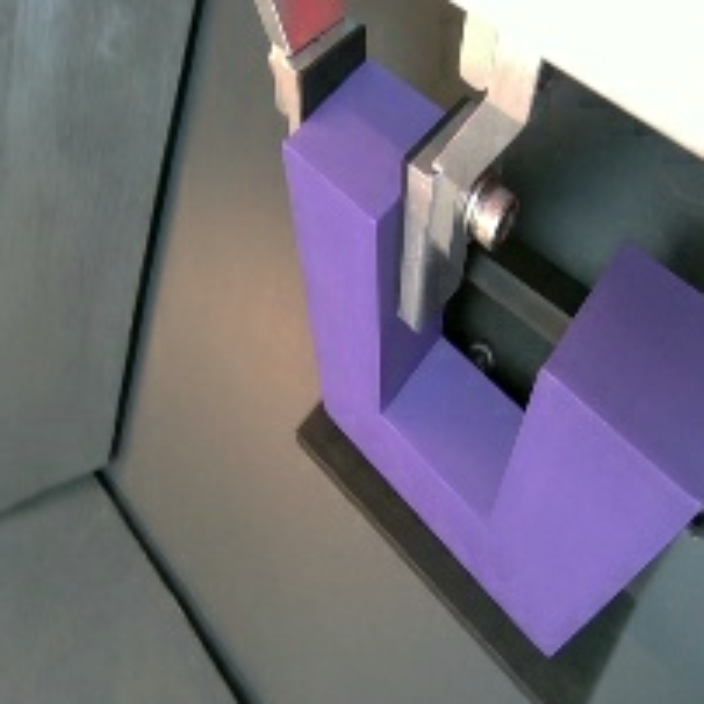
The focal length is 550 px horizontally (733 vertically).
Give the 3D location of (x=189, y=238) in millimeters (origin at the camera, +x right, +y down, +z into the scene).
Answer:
(-89, -47, 297)

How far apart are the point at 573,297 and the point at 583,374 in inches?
2.50

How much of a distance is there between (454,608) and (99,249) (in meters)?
0.24

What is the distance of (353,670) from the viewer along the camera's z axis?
0.26 meters

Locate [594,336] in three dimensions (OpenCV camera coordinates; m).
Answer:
(0.045, -0.002, 0.101)

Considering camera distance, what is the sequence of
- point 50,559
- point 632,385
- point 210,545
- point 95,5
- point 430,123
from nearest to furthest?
point 632,385
point 430,123
point 95,5
point 210,545
point 50,559

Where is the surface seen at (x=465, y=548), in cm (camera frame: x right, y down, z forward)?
(3.5, 4.6, 17.0)

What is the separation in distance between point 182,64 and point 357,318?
201 millimetres

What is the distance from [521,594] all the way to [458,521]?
2.3 centimetres

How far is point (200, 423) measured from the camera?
12.03 inches

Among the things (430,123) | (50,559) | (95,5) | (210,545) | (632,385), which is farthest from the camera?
(50,559)

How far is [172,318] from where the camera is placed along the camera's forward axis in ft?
1.02

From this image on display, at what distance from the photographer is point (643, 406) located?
0.09 metres

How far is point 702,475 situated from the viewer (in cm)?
8.8

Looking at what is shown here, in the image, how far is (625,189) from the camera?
0.17 m

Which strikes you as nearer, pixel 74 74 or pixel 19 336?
pixel 74 74

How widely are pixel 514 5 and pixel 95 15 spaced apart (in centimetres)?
25.9

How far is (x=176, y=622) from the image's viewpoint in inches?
12.58

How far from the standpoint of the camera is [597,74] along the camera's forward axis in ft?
0.23

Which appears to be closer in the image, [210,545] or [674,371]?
[674,371]

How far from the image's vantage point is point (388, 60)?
8.54 inches

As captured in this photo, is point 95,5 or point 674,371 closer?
point 674,371

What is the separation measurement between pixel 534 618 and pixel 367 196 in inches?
4.08
